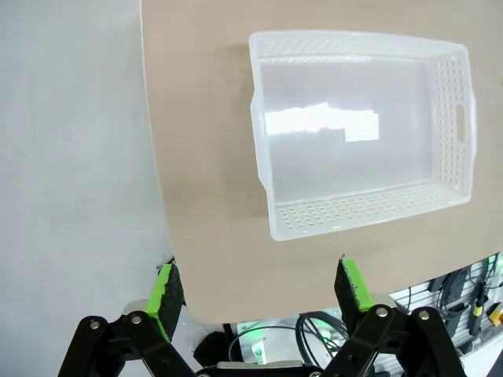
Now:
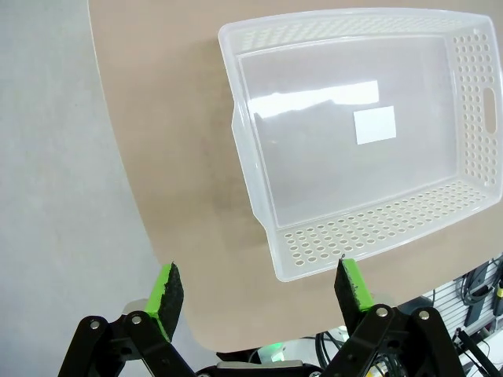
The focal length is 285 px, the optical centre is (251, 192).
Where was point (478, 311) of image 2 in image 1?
[453, 328]
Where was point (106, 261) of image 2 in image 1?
[96, 251]
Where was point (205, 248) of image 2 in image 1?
[210, 216]
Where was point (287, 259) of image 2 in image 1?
[280, 225]
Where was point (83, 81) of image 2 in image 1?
[99, 74]
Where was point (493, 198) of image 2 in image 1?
[462, 198]
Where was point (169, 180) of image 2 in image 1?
[189, 152]
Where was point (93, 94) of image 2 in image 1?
[106, 88]
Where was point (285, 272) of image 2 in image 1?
[279, 233]
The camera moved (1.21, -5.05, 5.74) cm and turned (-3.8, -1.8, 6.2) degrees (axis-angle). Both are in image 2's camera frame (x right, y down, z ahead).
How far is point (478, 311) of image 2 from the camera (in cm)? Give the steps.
In image 1: (453, 328)
Lens distortion: too large to triangulate
Estimated depth ≈ 63.3 cm
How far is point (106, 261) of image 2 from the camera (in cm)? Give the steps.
In image 1: (96, 251)
Lens distortion: too large to triangulate
Estimated depth ≈ 127.6 cm
